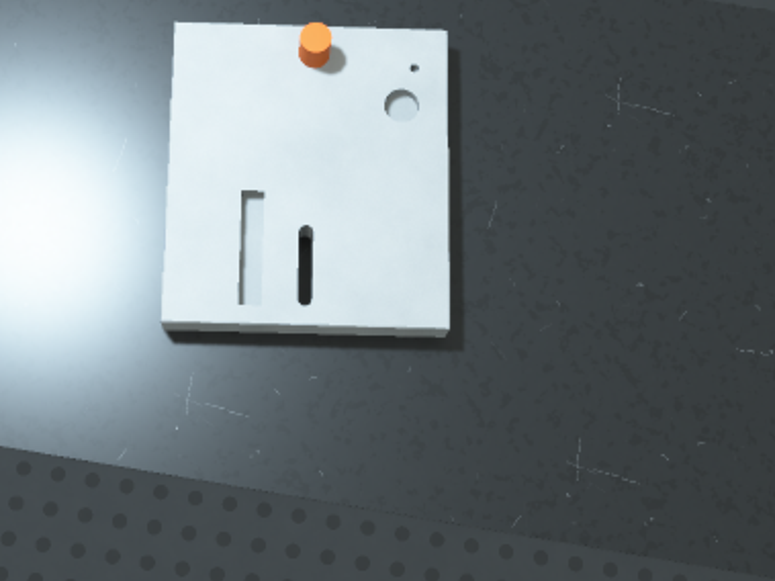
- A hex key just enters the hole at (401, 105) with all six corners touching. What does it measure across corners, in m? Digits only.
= 0.017
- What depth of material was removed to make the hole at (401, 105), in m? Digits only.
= 0.007
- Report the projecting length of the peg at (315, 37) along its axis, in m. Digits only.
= 0.019
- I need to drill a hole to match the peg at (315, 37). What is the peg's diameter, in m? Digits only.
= 0.015
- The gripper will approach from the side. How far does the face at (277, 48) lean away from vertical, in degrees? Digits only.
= 90
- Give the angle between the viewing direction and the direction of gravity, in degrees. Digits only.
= 14
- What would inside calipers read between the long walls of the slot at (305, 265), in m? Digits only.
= 0.007
